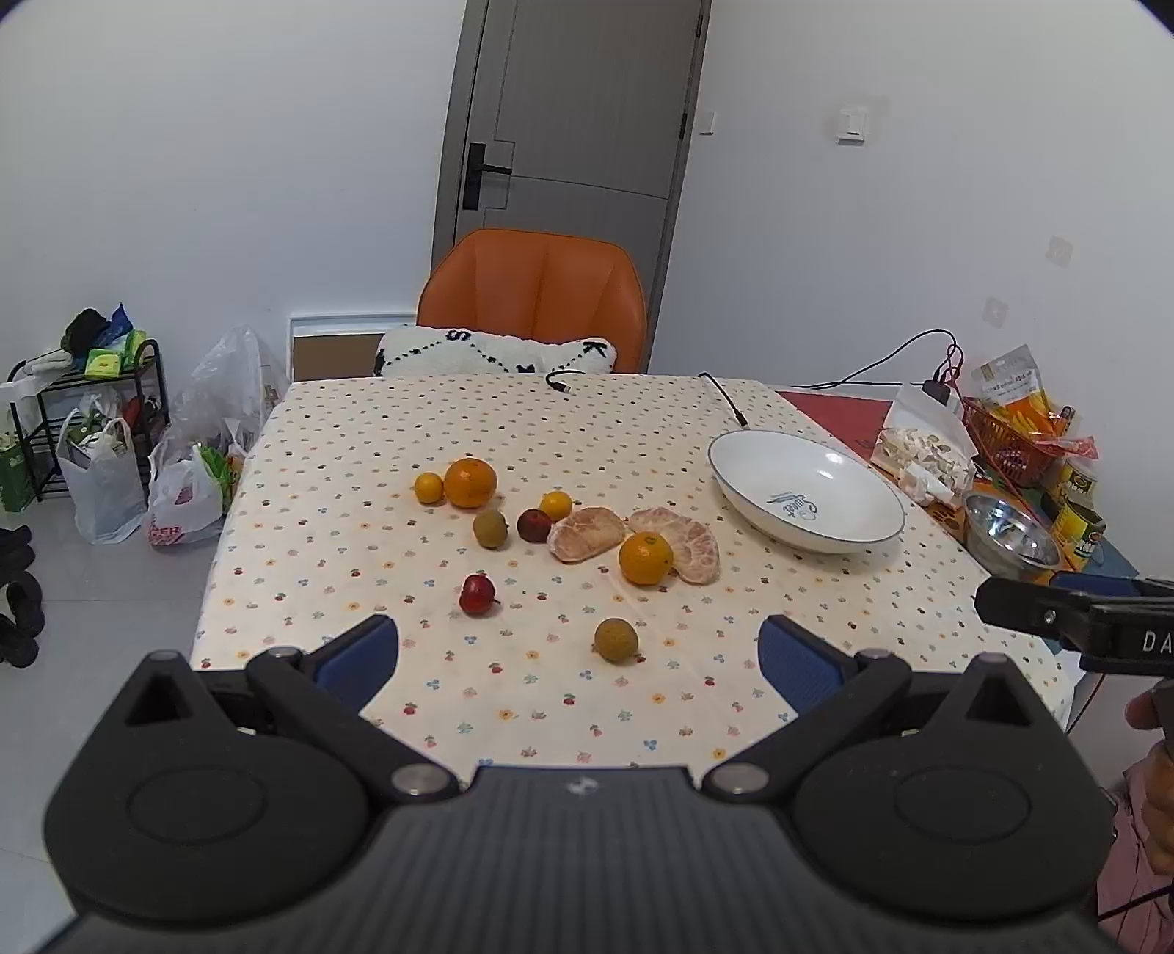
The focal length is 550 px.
When the white plate at column 808, row 494 is moved to the small red fruit at column 478, row 594, does it go right or left in the photo?
Answer: left
In terms of distance from the camera, is the small brownish-green round fruit at column 617, row 643 closer or farther than the white plate at column 808, row 494?
Answer: closer
Relative to the photo, should the white plate at column 808, row 494 be pushed down or up so it arrives at the small brownish-green round fruit at column 617, row 643?
Answer: down
